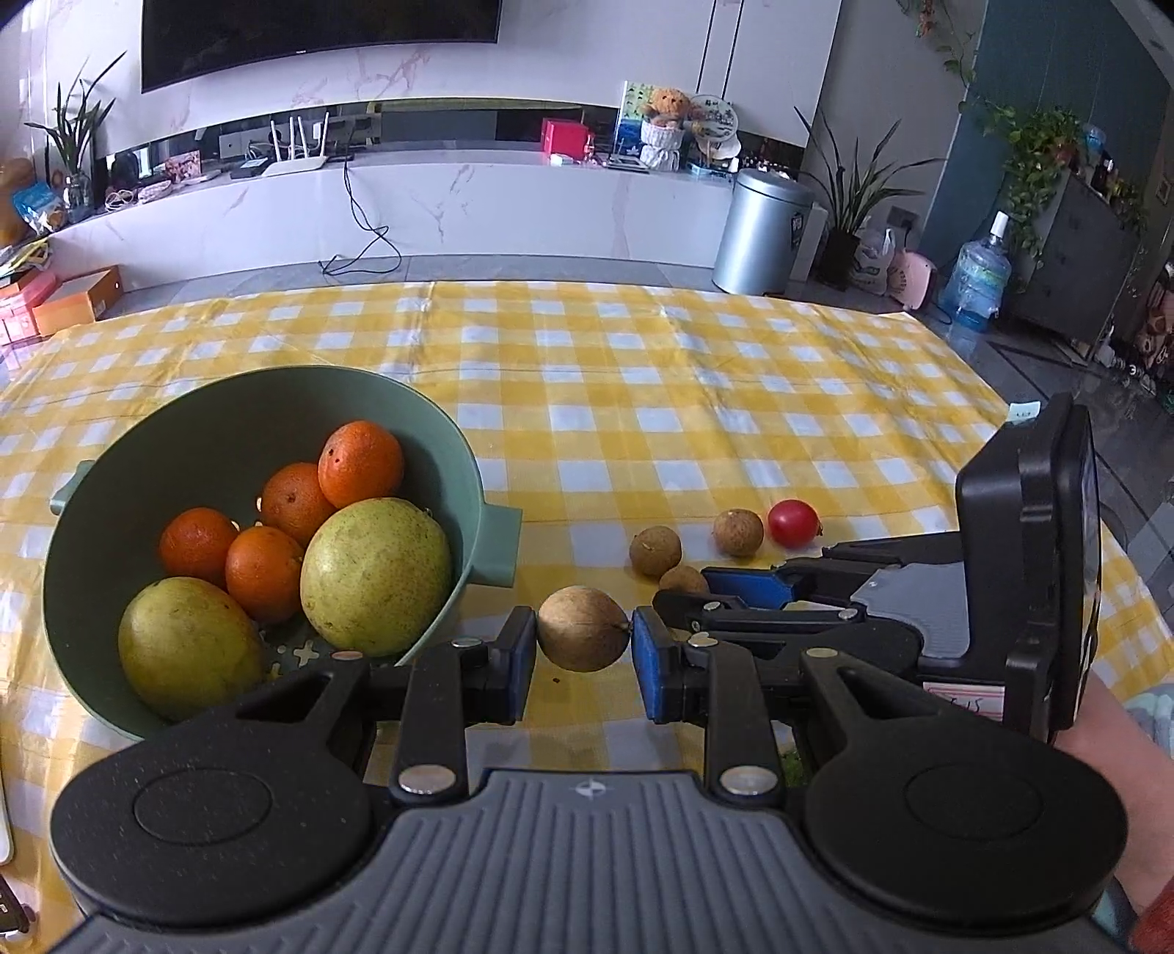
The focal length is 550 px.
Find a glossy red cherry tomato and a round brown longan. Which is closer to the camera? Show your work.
Glossy red cherry tomato: pixel (793, 523), depth ~ 30.1 cm
Round brown longan: pixel (584, 628), depth ~ 14.4 cm
Depths: 14.4 < 30.1
Answer: round brown longan
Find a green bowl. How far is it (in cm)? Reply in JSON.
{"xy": [221, 411], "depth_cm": 23.1}
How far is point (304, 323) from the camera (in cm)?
42.2
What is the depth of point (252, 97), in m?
1.167
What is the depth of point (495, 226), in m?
1.504
